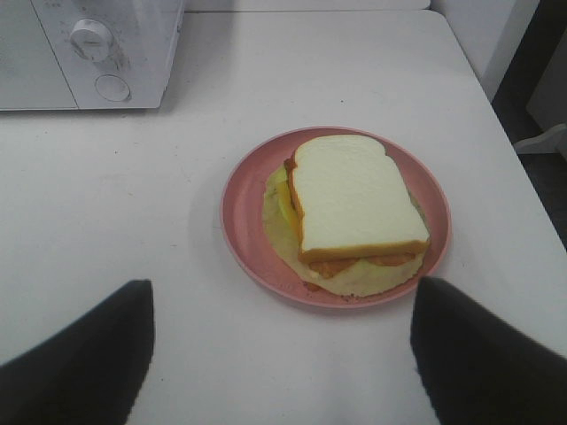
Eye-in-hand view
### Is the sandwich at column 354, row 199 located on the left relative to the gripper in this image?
No.

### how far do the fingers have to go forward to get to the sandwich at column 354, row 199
256 mm.

